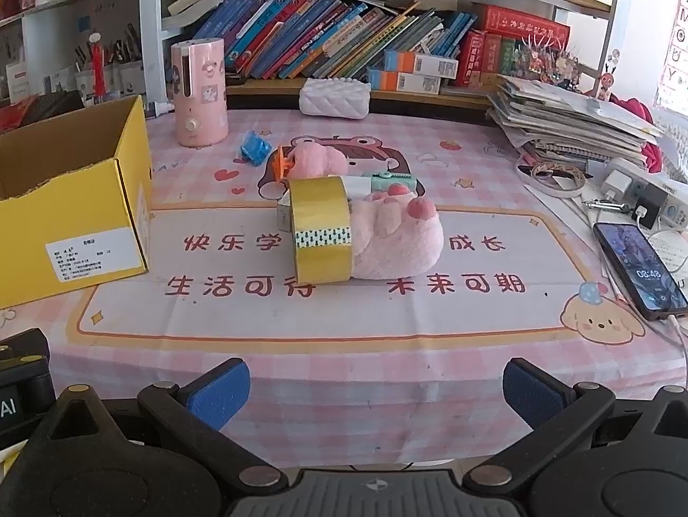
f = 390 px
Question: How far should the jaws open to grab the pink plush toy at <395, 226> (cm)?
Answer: 7.3 centimeters

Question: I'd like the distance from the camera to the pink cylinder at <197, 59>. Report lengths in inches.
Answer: 18.1 inches

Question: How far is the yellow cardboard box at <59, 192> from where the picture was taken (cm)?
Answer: 24.0 centimeters

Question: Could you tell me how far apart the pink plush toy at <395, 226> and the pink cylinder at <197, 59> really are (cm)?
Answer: 40.6 centimeters

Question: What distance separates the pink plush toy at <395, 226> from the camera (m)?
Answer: 0.307 meters

